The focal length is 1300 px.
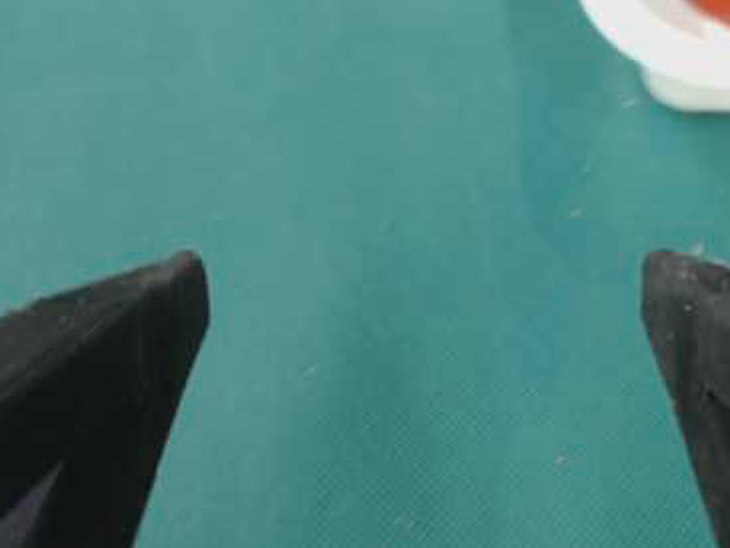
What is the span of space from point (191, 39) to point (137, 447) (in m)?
0.22

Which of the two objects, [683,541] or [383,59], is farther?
[383,59]

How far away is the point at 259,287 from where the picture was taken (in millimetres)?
294

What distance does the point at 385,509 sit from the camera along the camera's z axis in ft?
0.87

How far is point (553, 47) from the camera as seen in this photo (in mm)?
336

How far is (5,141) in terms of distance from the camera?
317 millimetres

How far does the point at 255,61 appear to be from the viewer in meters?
0.33

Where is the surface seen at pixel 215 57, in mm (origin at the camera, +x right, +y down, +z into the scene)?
(-38, -56, 333)

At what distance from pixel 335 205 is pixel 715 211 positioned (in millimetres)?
91

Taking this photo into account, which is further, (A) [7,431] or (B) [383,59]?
(B) [383,59]

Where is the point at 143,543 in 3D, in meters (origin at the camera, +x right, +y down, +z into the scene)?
(-0.044, 0.053, 0.261)

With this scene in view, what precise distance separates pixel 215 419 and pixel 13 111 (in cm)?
10.1

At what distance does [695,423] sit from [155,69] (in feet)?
0.73

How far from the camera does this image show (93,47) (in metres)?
0.34

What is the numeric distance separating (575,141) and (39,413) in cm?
22.9

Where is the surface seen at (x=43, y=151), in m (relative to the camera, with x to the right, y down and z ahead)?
(-0.077, -0.030, 0.316)

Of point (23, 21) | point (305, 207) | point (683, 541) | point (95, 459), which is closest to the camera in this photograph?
point (95, 459)

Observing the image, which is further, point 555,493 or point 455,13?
point 455,13

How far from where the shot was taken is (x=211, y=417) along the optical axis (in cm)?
27.7

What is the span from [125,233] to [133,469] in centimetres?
17.4

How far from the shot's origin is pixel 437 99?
0.33m

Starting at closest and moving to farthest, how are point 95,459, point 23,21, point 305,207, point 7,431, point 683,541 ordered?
1. point 7,431
2. point 95,459
3. point 683,541
4. point 305,207
5. point 23,21

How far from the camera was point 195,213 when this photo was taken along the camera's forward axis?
30.6 centimetres
